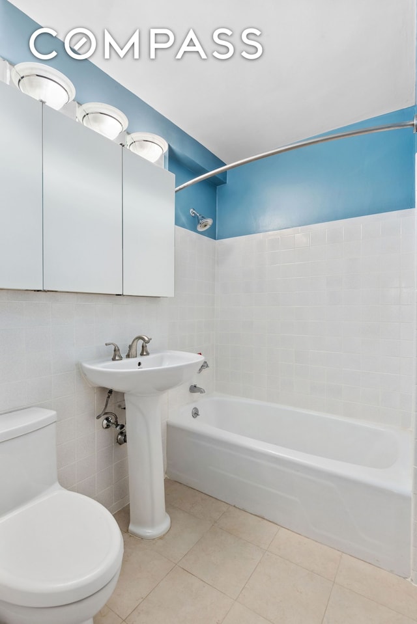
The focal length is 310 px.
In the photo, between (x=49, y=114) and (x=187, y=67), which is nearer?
(x=49, y=114)

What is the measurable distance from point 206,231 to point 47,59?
1.50 metres

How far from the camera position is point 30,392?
140 cm

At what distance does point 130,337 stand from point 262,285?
117 centimetres

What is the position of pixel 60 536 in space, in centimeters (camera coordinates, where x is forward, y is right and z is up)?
(101, -48, -73)

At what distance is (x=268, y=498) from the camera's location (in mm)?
1762

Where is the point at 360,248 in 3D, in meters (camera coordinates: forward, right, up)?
(2.11, 1.02, 0.43)

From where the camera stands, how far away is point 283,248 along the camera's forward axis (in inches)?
95.7

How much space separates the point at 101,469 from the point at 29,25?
2.21m

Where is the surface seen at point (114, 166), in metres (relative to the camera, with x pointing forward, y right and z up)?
(1.66, -0.50, 0.77)

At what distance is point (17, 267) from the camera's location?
49.4 inches

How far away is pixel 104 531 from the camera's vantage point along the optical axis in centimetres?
104

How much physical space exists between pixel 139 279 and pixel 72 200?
55cm

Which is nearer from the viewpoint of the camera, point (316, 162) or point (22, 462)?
point (22, 462)

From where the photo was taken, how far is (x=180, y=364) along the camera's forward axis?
1.51 m

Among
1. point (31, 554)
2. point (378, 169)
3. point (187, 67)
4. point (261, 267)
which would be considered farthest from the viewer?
point (261, 267)

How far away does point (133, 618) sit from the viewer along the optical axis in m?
1.21

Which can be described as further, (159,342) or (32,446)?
(159,342)

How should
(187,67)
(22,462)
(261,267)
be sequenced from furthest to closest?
1. (261,267)
2. (187,67)
3. (22,462)

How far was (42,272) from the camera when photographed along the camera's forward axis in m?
1.34

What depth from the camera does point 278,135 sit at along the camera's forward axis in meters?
2.33

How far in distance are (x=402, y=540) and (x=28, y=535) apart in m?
1.53

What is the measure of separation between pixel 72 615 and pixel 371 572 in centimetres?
130
